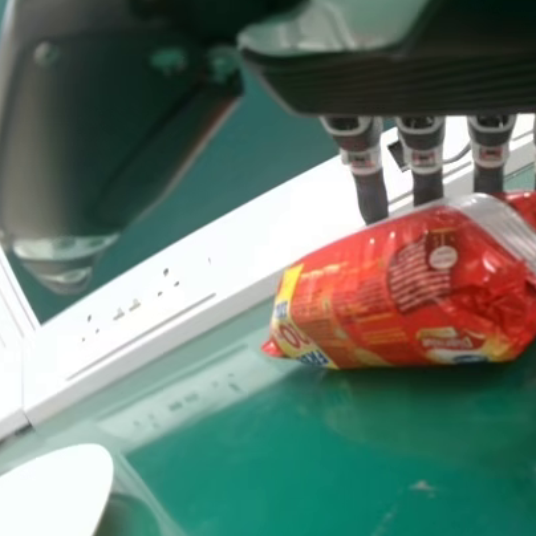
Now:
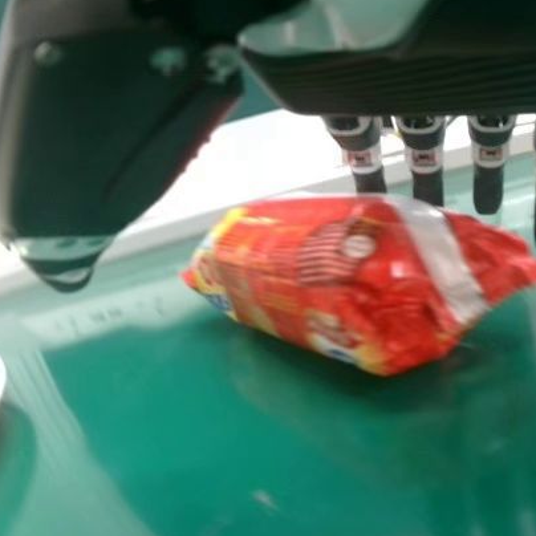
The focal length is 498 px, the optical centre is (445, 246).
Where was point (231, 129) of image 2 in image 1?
[259, 203]
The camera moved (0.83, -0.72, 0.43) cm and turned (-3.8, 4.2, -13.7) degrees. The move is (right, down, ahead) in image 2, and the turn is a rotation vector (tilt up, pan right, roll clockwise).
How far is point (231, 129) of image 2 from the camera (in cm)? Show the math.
In image 1: (259, 203)
Lens distortion: too large to triangulate
Depth: about 48.8 cm
